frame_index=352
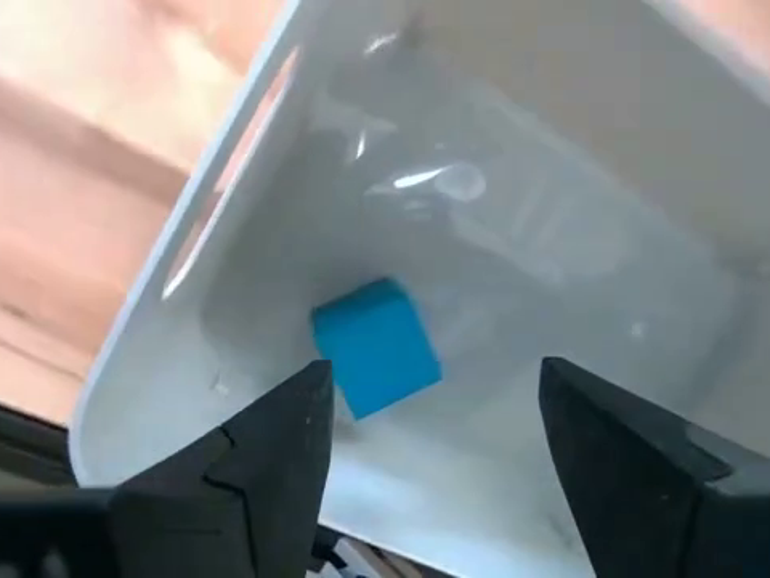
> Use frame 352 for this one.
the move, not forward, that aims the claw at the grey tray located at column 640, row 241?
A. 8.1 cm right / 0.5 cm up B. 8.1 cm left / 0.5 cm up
A.
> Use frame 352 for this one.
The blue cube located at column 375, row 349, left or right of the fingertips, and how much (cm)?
1.5 cm left
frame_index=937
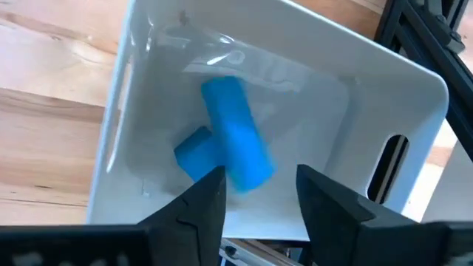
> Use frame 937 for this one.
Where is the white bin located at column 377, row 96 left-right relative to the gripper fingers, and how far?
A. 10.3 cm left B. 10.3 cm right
B.
